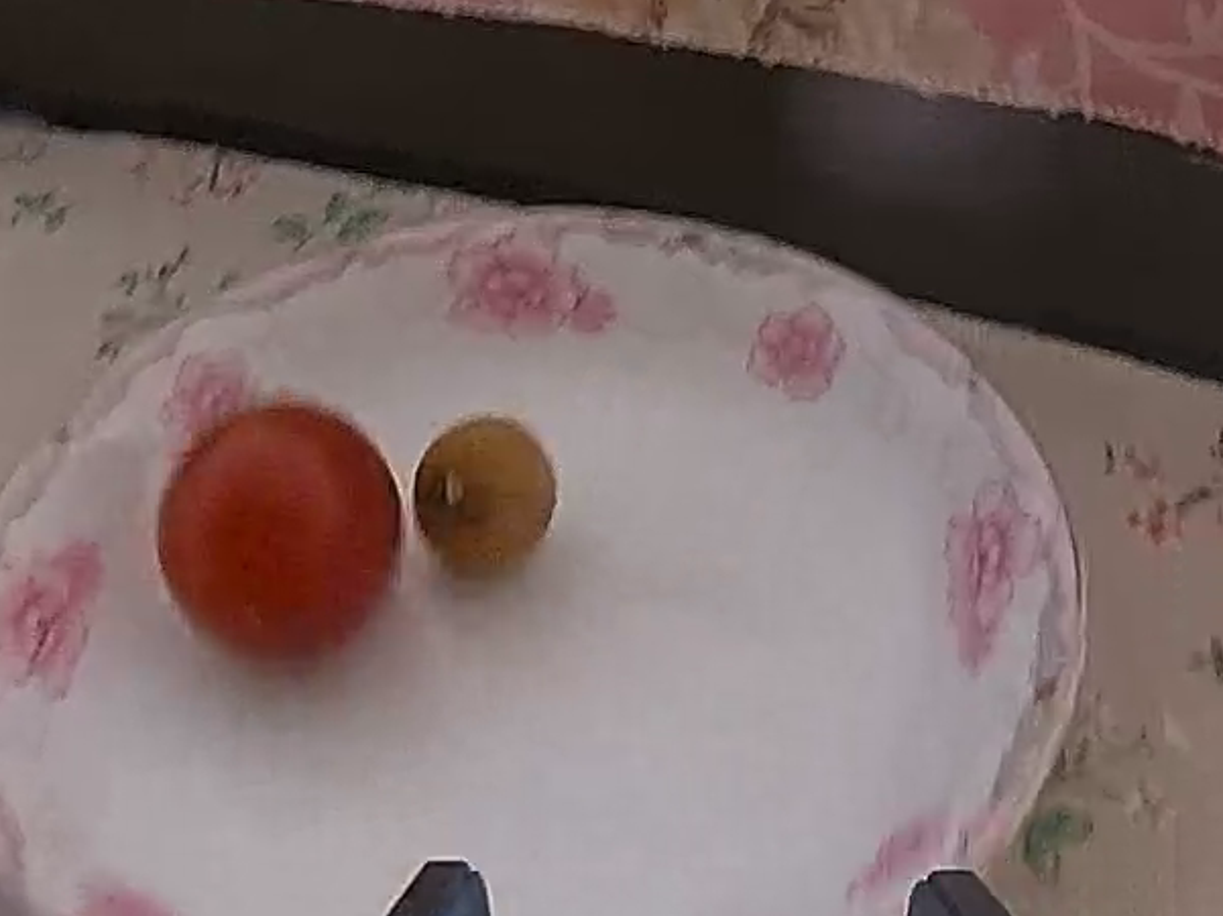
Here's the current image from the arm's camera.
Give me the width of the brown fruit @ column 481, row 491, please. Answer in inches. Digits only.
=> 1.0
Let me check the distance from the red tomato @ column 277, row 509 to the white floral bowl @ column 776, row 676. Answer in inches. Digits only.
=> 3.3
Measured side to side, is the red tomato @ column 277, row 509 larger than 0.8 inches? (yes/no)
=> Yes.
